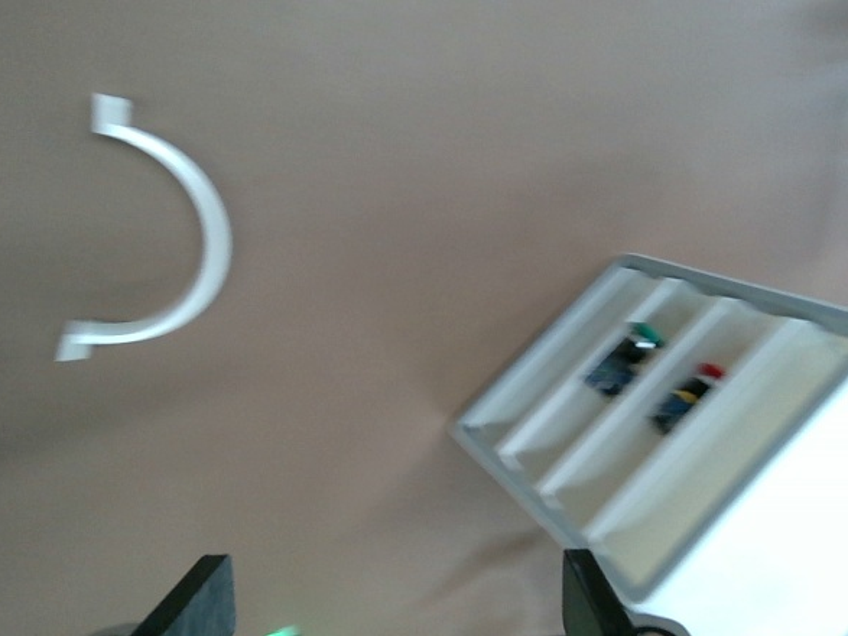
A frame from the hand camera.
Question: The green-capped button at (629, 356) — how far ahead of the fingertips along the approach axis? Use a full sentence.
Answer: Depth-wise, along the approach, the green-capped button at (629, 356) lies in front of the fingers by 37.7 cm.

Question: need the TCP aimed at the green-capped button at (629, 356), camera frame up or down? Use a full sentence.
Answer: Per the wrist feed, pointing the jaws at the green-capped button at (629, 356) needs a move up.

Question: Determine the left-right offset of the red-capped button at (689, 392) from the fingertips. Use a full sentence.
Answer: The horizontal offset in the image from the tool tip to the red-capped button at (689, 392) is 24.1 cm right.

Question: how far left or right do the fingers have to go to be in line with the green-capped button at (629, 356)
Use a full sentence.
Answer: For the fingers to line up with the green-capped button at (629, 356), the hand should shift 19.5 cm right.

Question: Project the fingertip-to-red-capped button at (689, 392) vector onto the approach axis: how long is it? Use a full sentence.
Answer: Depth-wise, along the approach, the red-capped button at (689, 392) lies in front of the fingers by 34.6 cm.

